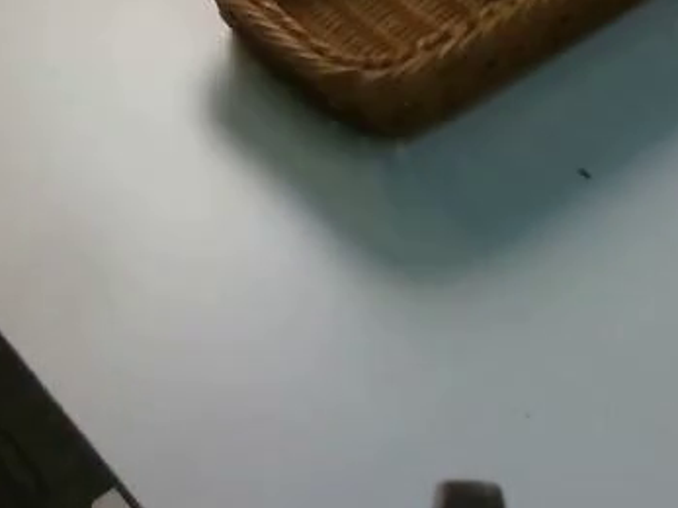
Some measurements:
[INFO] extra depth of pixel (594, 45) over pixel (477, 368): 13 cm
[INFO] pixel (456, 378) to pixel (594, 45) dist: 22 cm
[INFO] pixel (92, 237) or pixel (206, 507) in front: pixel (206, 507)
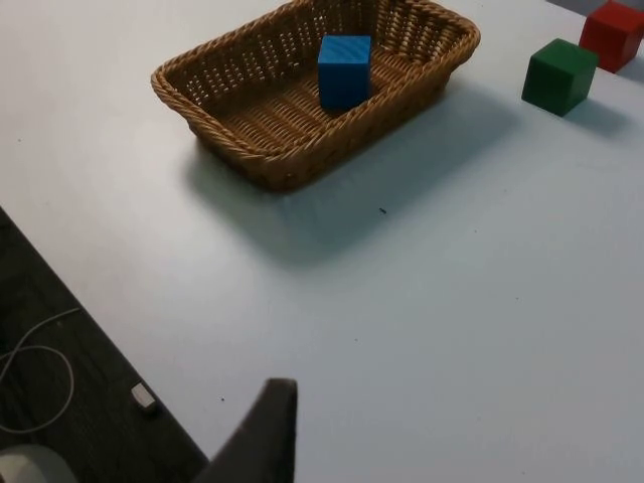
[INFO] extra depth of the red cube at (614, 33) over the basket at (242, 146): 14 cm
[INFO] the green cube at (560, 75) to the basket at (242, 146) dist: 32 cm
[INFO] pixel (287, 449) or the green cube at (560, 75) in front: pixel (287, 449)
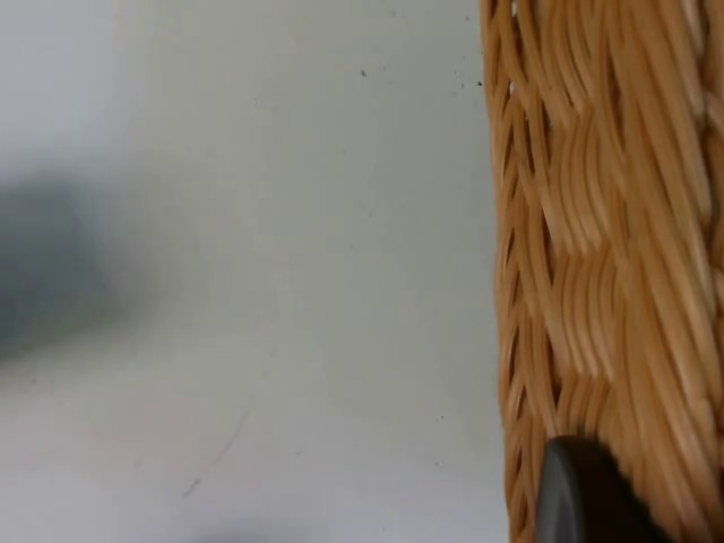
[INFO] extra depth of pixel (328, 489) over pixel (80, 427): 3 cm
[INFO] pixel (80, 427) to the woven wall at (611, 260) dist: 16 cm
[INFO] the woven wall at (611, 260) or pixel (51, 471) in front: the woven wall at (611, 260)
